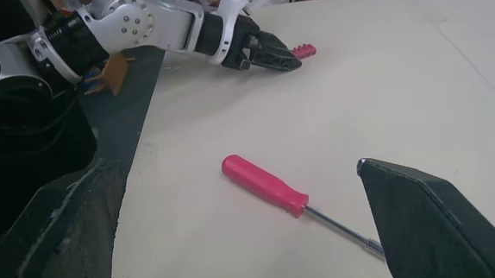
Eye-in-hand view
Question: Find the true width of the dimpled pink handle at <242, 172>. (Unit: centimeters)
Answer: 2.2 cm.

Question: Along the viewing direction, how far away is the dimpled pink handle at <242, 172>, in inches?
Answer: 12.0 in.

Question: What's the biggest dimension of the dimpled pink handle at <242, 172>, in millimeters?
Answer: 83 mm.

